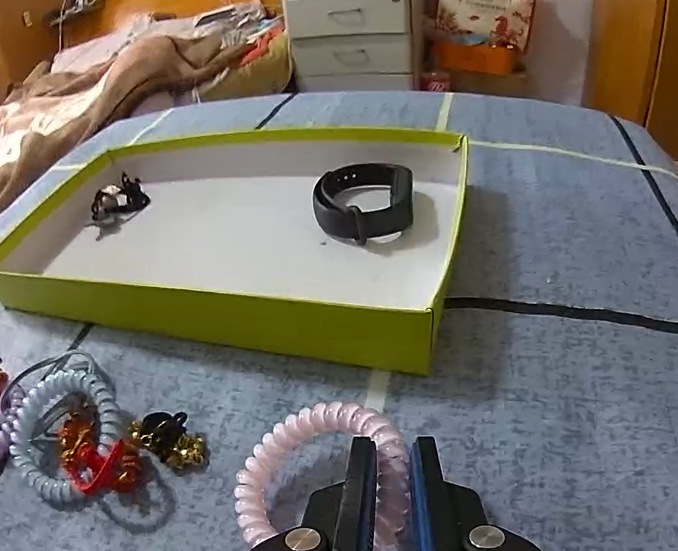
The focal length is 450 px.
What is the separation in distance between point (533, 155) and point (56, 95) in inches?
65.41

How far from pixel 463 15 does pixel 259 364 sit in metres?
1.59

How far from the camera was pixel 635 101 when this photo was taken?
2.768ft

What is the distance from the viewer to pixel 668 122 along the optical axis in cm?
78.2

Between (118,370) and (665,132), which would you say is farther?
(665,132)

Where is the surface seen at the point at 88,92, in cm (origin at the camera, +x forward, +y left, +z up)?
(115.0, 78.5, 59.1)

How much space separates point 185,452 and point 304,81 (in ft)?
4.70

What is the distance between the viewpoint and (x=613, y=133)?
1.029 ft

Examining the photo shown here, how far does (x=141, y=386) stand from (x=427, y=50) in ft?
5.05

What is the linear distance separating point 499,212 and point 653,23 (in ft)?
2.95

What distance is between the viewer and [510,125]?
1.074 feet

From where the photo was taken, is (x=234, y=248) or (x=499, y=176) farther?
(x=499, y=176)

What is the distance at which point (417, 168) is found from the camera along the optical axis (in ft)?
0.86

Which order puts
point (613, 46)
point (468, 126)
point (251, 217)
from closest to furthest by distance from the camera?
point (251, 217)
point (468, 126)
point (613, 46)

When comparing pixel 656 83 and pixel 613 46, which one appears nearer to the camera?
pixel 656 83

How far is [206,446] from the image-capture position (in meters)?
0.15

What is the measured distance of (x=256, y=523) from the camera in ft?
0.38

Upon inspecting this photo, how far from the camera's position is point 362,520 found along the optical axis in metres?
0.08

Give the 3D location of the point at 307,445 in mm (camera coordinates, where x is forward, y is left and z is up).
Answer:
(142, 12, -57)

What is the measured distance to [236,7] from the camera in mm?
1457

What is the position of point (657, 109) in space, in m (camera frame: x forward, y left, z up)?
(0.781, -0.702, 0.414)

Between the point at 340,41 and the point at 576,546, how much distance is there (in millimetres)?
1424

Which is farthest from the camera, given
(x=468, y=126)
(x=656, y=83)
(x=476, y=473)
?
(x=656, y=83)
